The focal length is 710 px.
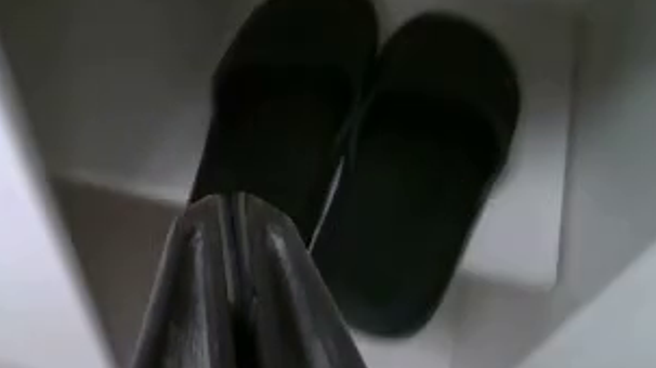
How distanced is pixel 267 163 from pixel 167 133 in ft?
0.26

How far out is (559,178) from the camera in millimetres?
474

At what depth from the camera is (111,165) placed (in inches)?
17.63

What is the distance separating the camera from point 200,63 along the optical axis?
0.50 metres

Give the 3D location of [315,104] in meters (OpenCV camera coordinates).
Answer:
(-0.011, -0.049, 0.454)

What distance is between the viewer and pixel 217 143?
439mm

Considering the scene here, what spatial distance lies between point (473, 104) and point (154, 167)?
197 mm

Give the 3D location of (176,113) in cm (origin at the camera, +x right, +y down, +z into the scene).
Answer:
(-10.3, -4.8, 47.5)

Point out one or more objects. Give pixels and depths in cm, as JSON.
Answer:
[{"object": "black slippers", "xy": [360, 128], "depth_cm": 45.1}]

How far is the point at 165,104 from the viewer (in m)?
0.48

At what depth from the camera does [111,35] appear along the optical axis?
50.2 centimetres

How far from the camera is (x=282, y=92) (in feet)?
1.50

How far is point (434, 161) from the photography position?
43.6 centimetres

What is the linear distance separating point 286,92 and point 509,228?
15.9 centimetres
